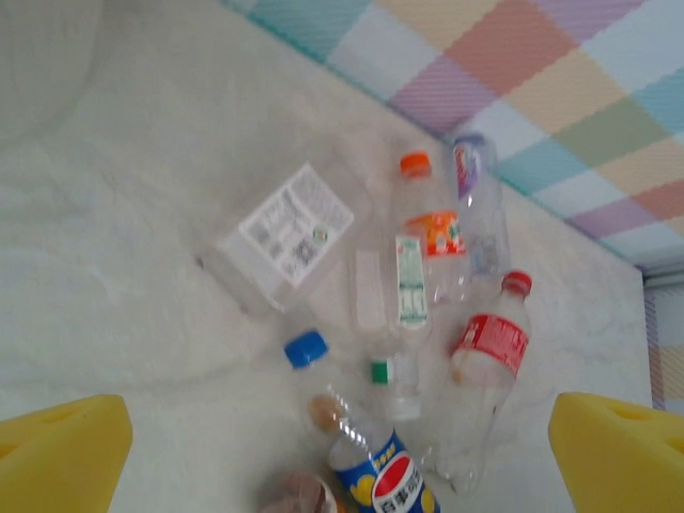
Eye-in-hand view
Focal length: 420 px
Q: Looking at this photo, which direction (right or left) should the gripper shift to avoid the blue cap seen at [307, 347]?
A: right
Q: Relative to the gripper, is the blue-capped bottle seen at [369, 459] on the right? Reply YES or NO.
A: YES
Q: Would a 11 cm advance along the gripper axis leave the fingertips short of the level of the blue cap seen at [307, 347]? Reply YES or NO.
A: YES
